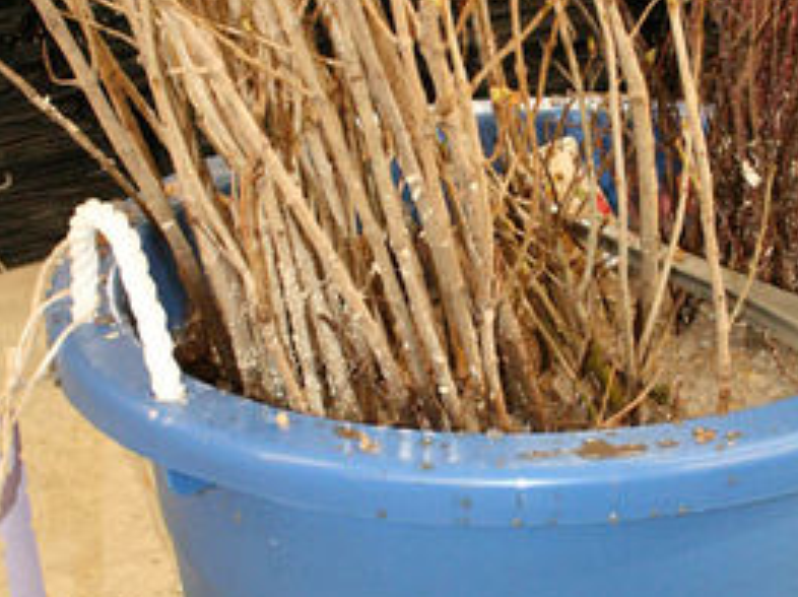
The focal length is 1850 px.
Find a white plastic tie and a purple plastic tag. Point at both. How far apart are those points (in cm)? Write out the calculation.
White plastic tie: at (132, 281), depth ~ 95.3 cm
Purple plastic tag: at (25, 580), depth ~ 106.4 cm
Gap in the image plane ~ 19.5 cm
Depth gap = 106.4 - 95.3 = 11.1 cm
Straight-line distance = sqrt(gap in the image plane**2 + depth gap**2) = sqrt(19.5**2 + 11.1**2) = 22.4 cm
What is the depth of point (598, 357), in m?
1.082
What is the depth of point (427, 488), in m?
0.869
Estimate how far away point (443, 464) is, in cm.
87.1
